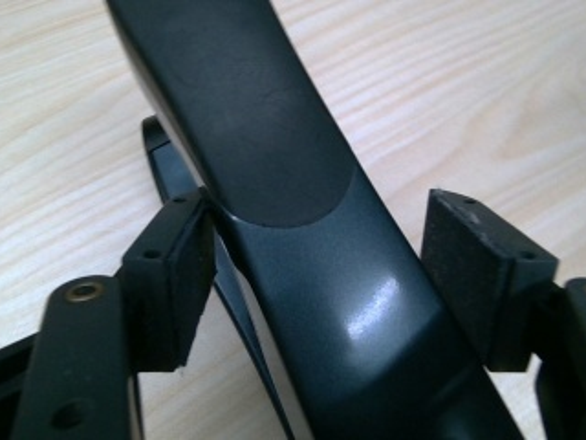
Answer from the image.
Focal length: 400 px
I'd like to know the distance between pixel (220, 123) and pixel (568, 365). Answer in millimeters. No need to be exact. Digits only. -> 80
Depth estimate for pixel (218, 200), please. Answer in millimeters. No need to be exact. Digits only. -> 87
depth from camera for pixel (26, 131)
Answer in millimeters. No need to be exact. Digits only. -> 179
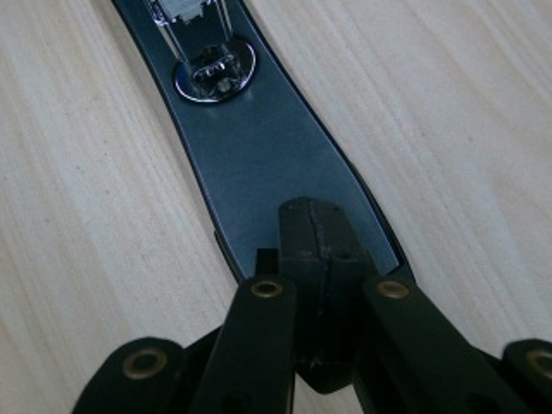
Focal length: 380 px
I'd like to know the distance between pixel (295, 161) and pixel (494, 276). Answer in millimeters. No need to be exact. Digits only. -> 75
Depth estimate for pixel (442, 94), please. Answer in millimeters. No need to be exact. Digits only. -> 132
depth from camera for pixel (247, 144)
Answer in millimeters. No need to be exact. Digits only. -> 119
